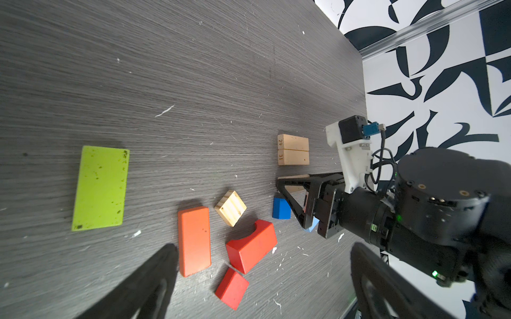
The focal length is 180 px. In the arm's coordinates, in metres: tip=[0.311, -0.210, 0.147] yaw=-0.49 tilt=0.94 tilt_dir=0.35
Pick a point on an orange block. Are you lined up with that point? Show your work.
Orange block: pixel (194, 217)
Going straight down, the gripper lands at: (179, 223)
Error right in the image ≈ 0.014 m
Error up in the image ≈ 0.004 m
Image right, in the arm's axes = (cos(yaw), sin(yaw)) = (cos(-0.49), sin(-0.49)) = (0.882, -0.471)
Image up, in the arm's axes = (-sin(yaw), cos(yaw)) = (0.471, 0.882)
Move = error right × image right + error up × image up = 0.014 × (0.882, -0.471) + 0.004 × (0.471, 0.882) = (0.014, -0.003) m
New position = tip + move = (0.311, -0.210) + (0.014, -0.003) = (0.325, -0.213) m
Length of the move = √(0.014² + (-0.003)²) = 0.014 m
Lined up (within 0.02 m)? 0.014 < 0.02, so yes
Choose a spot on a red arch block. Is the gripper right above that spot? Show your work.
Red arch block: pixel (247, 249)
Going straight down, the gripper lands at: (179, 223)
Error right in the image ≈ 0.076 m
Error up in the image ≈ -0.036 m
Image right, in the arm's axes = (cos(yaw), sin(yaw)) = (cos(-0.49), sin(-0.49)) = (0.882, -0.471)
Image up, in the arm's axes = (-sin(yaw), cos(yaw)) = (0.471, 0.882)
Move = error right × image right + error up × image up = 0.076 × (0.882, -0.471) + (-0.036) × (0.471, 0.882) = (0.050, -0.068) m
New position = tip + move = (0.311, -0.210) + (0.050, -0.068) = (0.361, -0.278) m
Length of the move = √(0.050² + (-0.068)²) = 0.084 m
Lined up (within 0.02 m)? 0.084 ≥ 0.02, so no
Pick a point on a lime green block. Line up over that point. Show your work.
Lime green block: pixel (103, 162)
Going straight down, the gripper lands at: (179, 223)
Error right in the image ≈ -0.064 m
Error up in the image ≈ 0.053 m
Image right, in the arm's axes = (cos(yaw), sin(yaw)) = (cos(-0.49), sin(-0.49)) = (0.882, -0.471)
Image up, in the arm's axes = (-sin(yaw), cos(yaw)) = (0.471, 0.882)
Move = error right × image right + error up × image up = -0.064 × (0.882, -0.471) + 0.053 × (0.471, 0.882) = (-0.031, 0.077) m
New position = tip + move = (0.311, -0.210) + (-0.031, 0.077) = (0.280, -0.133) m
Length of the move = √((-0.031)² + 0.077²) = 0.083 m
Lined up already (within 0.02 m)? 0.083 ≥ 0.02, so no
